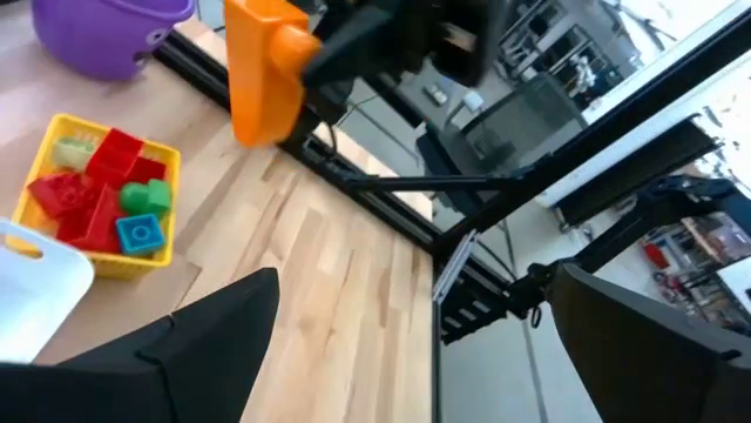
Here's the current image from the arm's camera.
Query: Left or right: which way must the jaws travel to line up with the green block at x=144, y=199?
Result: It's left for the green block at x=144, y=199.
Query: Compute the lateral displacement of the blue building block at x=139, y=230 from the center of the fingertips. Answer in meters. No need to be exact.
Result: Roughly 0.23m to the left.
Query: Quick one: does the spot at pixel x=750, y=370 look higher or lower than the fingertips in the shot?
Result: The spot at pixel x=750, y=370 is lower in the shot.
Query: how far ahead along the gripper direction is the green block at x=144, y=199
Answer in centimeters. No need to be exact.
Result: Estimated 25cm.
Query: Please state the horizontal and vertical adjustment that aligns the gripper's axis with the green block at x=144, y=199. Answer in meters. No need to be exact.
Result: Move 0.23m to the left and 0.05m down.
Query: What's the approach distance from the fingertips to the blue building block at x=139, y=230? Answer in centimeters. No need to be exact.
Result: About 22cm, forward only.
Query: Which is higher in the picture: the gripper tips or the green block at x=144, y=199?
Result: In the picture, the green block at x=144, y=199 appears higher than the gripper tips.
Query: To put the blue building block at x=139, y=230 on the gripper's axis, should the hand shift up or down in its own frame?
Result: Go down.
